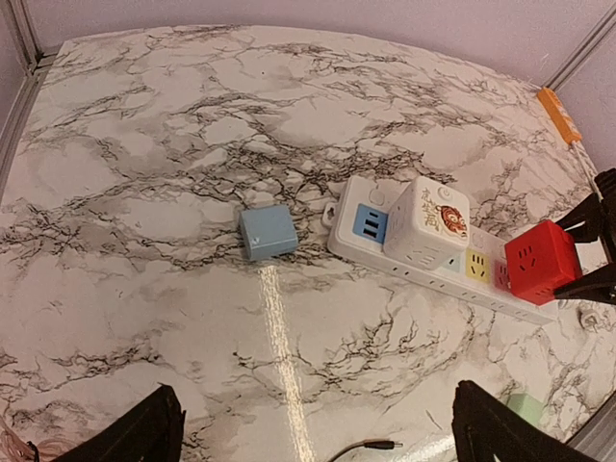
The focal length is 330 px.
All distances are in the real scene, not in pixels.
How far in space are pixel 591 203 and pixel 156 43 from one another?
579mm

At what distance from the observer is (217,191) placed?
1.001 feet

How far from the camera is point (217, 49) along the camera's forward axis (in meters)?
0.398

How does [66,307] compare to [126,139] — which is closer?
[66,307]

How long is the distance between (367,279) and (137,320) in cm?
21.1

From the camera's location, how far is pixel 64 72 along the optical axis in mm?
321

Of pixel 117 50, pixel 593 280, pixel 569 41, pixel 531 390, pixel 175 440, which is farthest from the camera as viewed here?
pixel 569 41

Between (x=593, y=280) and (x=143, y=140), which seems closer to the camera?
(x=593, y=280)

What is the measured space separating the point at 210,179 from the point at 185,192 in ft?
0.093

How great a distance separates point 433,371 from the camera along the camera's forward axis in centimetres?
28.2

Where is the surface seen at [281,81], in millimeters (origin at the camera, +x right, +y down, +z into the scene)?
(-43, -206, 395)

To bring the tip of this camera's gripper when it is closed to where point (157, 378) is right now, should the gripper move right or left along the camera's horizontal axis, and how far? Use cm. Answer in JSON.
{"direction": "left", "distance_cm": 12.6}

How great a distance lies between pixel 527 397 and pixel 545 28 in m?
0.770

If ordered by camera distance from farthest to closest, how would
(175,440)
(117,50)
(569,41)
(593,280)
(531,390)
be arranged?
1. (569,41)
2. (117,50)
3. (531,390)
4. (593,280)
5. (175,440)

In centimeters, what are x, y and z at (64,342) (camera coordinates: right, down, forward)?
(-21.2, 8.9, 21.0)

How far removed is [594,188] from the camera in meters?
0.532

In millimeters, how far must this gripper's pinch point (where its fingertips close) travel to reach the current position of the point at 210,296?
191

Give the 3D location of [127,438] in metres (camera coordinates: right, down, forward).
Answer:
(-0.047, 0.050, 0.061)

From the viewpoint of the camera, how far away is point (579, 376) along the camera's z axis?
12.73 inches

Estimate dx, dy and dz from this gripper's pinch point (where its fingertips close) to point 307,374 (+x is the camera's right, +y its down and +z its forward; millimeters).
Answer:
(-7, 61, 162)

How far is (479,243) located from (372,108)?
0.227 meters

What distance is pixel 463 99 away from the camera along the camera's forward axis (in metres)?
0.499

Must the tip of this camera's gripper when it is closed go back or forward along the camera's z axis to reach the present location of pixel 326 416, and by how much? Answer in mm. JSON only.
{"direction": "forward", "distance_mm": 150}

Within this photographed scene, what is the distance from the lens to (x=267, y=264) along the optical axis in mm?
287

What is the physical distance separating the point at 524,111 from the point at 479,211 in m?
0.381

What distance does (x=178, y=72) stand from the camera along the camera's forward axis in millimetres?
362

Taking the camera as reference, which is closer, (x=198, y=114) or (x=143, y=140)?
(x=143, y=140)
